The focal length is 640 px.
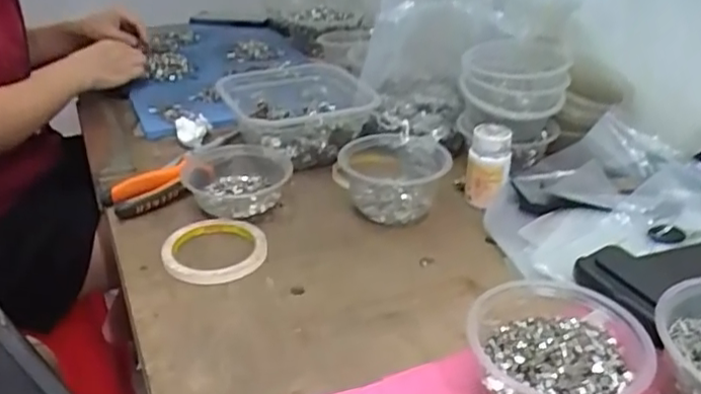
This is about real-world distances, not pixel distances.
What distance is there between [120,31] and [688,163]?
2.812 feet

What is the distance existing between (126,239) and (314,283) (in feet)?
0.648

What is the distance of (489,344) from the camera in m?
0.440

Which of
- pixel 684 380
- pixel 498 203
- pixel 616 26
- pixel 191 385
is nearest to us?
pixel 684 380

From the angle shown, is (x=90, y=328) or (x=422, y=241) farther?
(x=90, y=328)

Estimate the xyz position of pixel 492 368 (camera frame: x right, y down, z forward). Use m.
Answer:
(0.095, 0.114, 0.423)

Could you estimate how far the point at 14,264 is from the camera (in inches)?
36.80

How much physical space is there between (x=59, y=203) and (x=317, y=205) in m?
0.479

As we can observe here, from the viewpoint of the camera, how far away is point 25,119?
0.996m

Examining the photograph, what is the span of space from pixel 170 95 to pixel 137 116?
68 millimetres

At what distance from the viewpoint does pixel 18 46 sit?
94.5 centimetres

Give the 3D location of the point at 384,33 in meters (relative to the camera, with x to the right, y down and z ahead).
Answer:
(0.043, -0.206, 0.804)

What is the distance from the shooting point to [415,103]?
80.1 cm

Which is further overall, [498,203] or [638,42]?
[638,42]

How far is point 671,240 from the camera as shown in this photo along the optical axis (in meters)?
0.609

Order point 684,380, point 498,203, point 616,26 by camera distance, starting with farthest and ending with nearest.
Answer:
point 616,26 → point 498,203 → point 684,380

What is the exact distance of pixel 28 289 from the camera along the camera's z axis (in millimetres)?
945

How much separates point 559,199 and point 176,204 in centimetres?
40.4

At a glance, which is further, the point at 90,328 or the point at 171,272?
the point at 90,328

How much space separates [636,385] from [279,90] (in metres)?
0.610

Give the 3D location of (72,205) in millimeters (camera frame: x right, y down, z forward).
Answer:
(-421, 12, 962)

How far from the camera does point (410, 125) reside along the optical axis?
0.780 meters

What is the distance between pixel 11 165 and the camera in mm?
963
